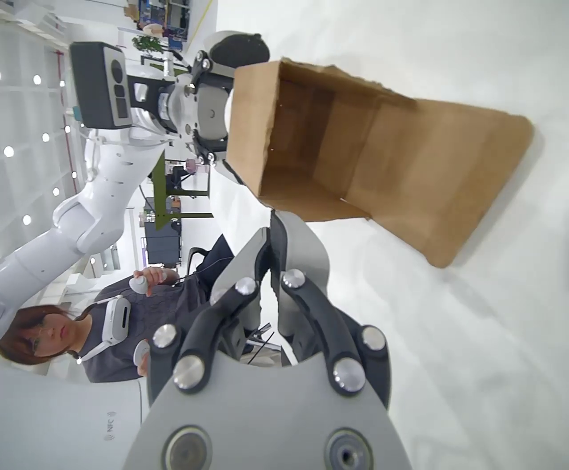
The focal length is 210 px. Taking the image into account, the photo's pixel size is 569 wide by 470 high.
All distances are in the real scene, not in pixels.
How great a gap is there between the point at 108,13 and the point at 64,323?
5801 millimetres

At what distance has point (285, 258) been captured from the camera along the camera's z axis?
8.9 cm

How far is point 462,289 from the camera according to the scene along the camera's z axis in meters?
0.108

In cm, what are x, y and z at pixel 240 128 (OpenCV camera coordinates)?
(-3.2, -7.5, 16.7)

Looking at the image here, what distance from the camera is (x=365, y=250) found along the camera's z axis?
168 mm

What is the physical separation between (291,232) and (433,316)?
10.8 centimetres

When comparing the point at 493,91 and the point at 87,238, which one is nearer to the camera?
the point at 493,91

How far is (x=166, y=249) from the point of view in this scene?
4435 mm

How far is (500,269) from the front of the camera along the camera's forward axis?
93mm

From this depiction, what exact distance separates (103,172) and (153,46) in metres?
5.596

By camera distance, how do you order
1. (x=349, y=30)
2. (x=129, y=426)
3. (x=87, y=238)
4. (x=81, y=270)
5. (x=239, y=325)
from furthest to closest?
(x=81, y=270), (x=87, y=238), (x=129, y=426), (x=349, y=30), (x=239, y=325)

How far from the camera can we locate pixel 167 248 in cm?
444.8

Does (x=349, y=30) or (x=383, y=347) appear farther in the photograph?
(x=349, y=30)

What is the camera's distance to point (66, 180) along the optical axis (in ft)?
16.928

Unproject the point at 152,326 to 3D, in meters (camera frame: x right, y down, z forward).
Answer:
(-0.452, 0.366, 0.716)

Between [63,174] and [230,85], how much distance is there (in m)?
7.444

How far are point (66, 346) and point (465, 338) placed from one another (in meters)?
0.998

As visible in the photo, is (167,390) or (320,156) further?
(320,156)

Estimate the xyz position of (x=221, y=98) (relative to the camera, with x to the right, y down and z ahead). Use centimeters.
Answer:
(-6.5, -13.5, 22.6)

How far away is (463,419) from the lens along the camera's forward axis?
10.7cm

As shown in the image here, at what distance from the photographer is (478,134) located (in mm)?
98

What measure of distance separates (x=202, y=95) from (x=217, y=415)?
0.251 m

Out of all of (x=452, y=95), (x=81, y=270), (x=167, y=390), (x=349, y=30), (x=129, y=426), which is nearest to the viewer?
(x=167, y=390)
